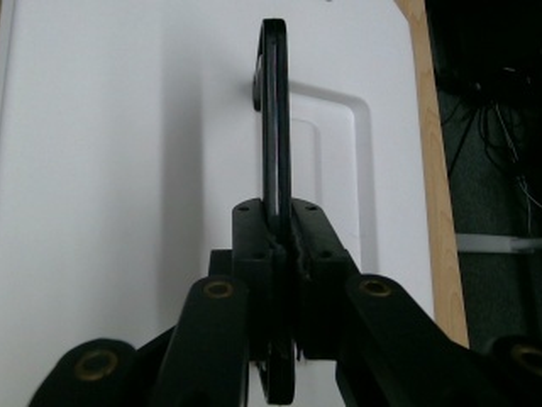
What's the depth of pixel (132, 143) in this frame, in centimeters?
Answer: Approximately 17.3 centimeters
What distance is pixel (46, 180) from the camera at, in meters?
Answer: Approximately 0.152 meters
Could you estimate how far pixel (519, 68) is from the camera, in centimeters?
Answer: Approximately 133.1 centimeters
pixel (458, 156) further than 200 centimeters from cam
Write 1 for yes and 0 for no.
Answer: 0
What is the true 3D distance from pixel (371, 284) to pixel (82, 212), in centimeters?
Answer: Approximately 13.3 centimeters
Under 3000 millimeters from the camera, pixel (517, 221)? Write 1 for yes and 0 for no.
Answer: 1
